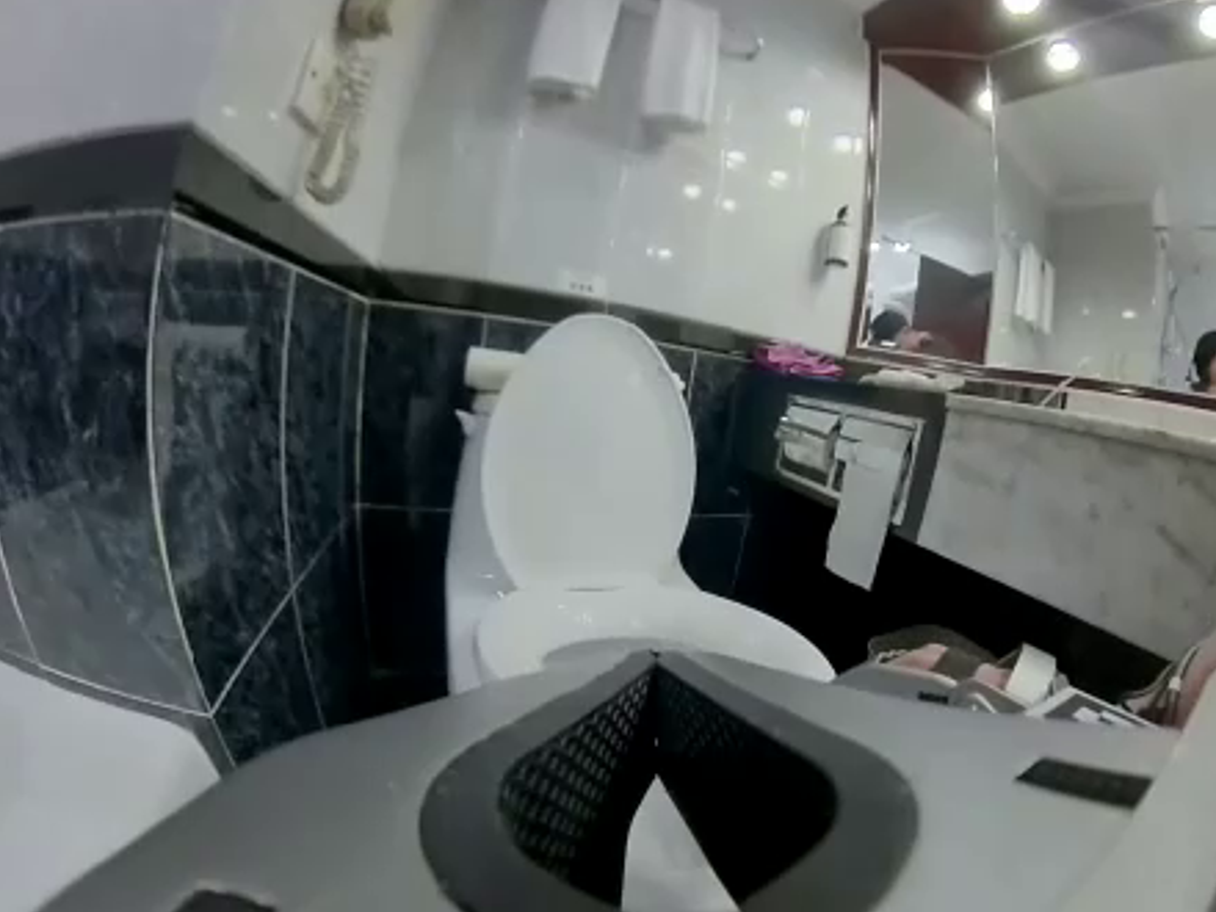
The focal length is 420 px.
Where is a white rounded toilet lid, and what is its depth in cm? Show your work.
Location: (587, 473)
Edges: (485, 451), (692, 451)
Size in the image = 692 − 485 = 207 px
True size ≈ 34.2 cm
Depth = focal length × true size ÷ size in the image = 420 × 34.2 ÷ 207 = 69.4 cm
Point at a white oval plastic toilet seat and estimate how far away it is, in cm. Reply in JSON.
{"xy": [526, 625], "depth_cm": 52.0}
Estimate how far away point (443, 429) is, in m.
0.780
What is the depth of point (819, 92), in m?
0.922
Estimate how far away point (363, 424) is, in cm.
71.8
